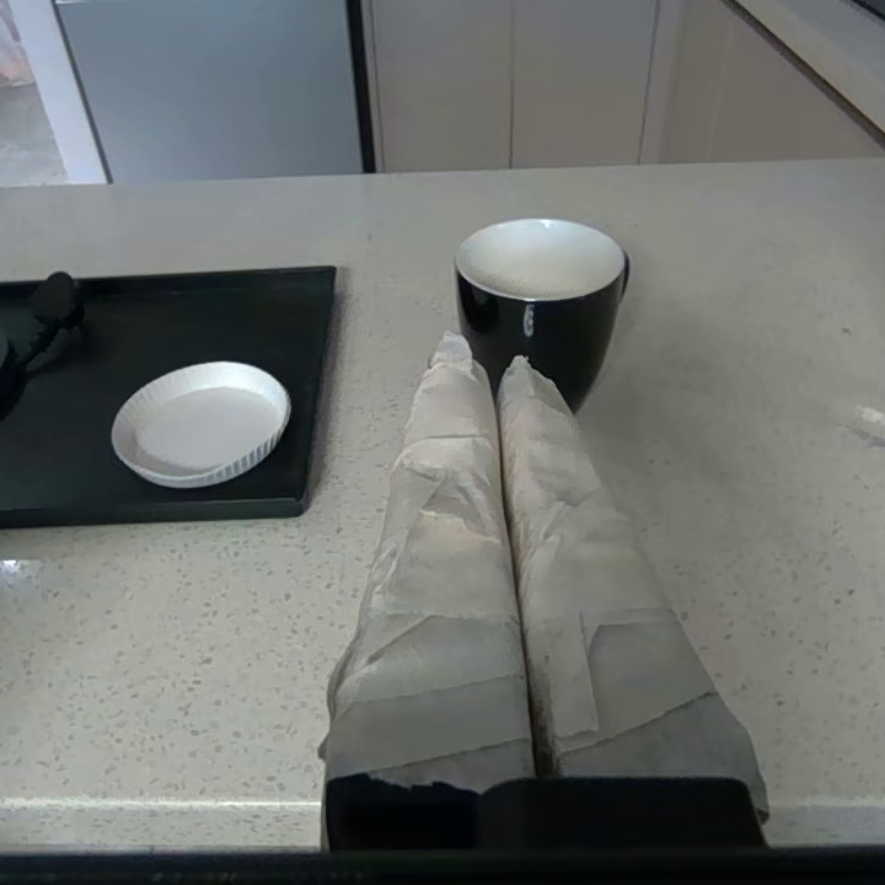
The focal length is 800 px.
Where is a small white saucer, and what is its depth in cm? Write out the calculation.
Position in the image: (199, 422)
Opposite edges: (118, 456), (287, 393)
Size in the image = sqrt((287 - 118)**2 + (456 - 393)**2) = 180 px
True size ~ 9.7 cm
Depth = focal length * true size / size in the image = 800 * 9.7 / 180 = 43.1 cm
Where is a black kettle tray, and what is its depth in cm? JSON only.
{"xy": [250, 320], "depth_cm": 52.9}
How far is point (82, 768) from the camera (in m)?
0.306
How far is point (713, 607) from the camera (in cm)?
36.1
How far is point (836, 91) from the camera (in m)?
0.950
